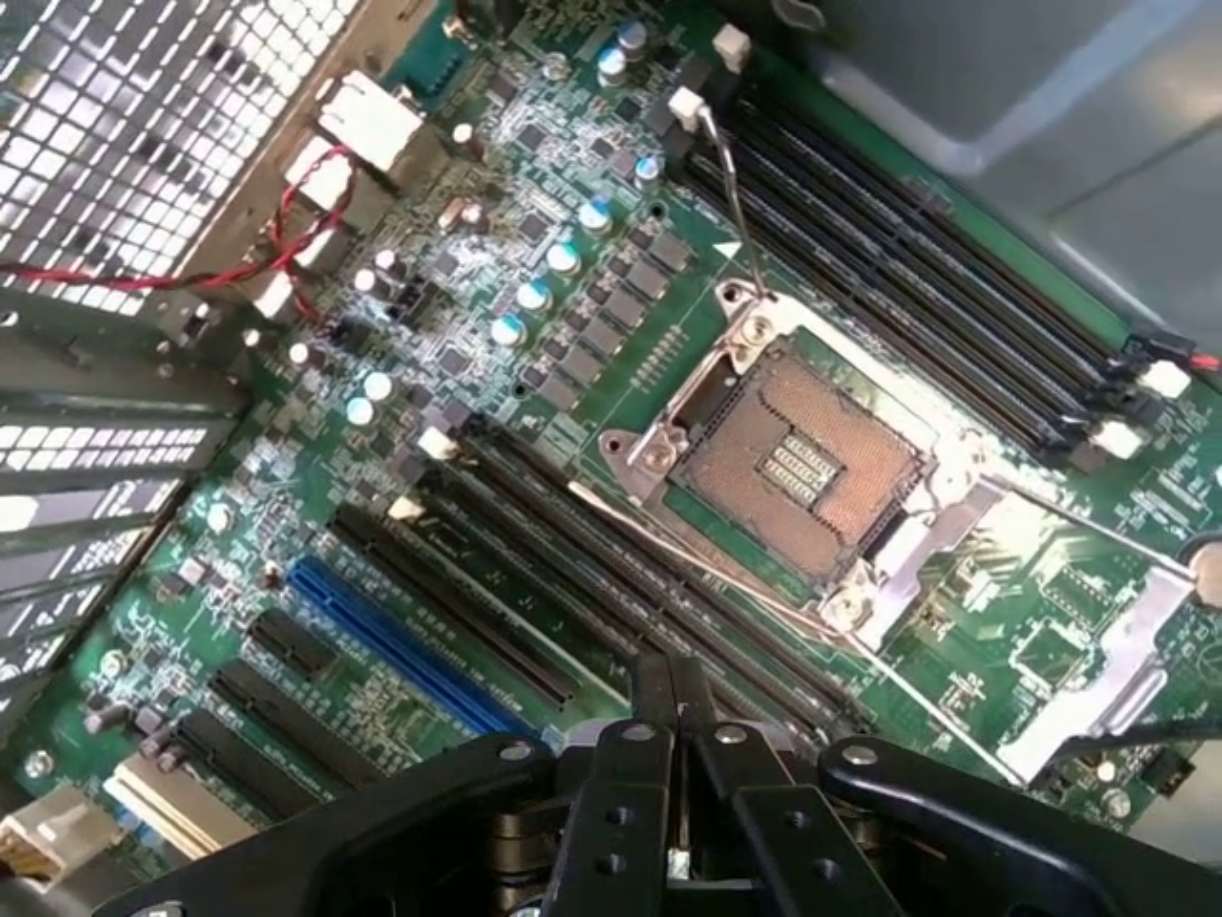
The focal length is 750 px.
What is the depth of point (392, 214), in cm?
22.6
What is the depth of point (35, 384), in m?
0.153
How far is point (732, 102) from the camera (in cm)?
20.7
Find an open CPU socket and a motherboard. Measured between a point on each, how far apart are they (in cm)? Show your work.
Open CPU socket: at (795, 461), depth: about 22.0 cm
Motherboard: at (573, 362), depth: about 21.7 cm
Difference across the image: about 7.1 cm
Depth difference = 22.0 - 21.7 = 0.3 cm
Total distance = sqrt(difference across the image^2 + depth difference^2) = sqrt(7.1^2 + 0.3^2) = 7.1 cm
